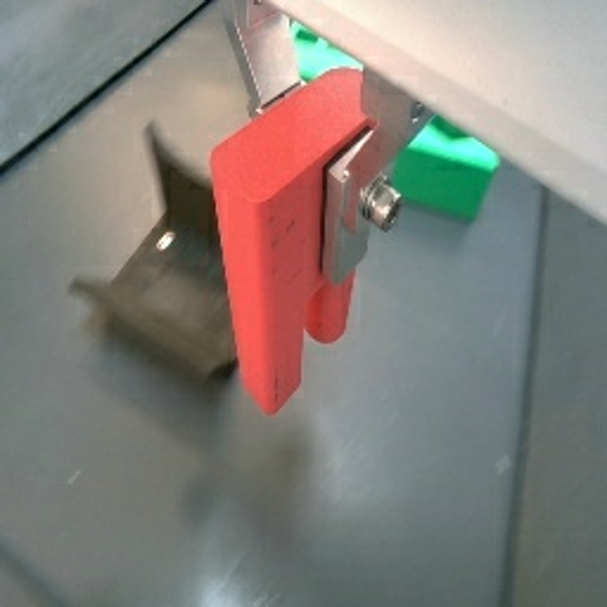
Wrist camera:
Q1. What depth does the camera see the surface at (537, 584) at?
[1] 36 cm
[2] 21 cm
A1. [2]

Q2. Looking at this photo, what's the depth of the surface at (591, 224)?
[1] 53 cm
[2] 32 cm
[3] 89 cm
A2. [2]

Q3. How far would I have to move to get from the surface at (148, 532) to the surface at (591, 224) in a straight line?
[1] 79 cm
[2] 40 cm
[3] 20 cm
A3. [2]

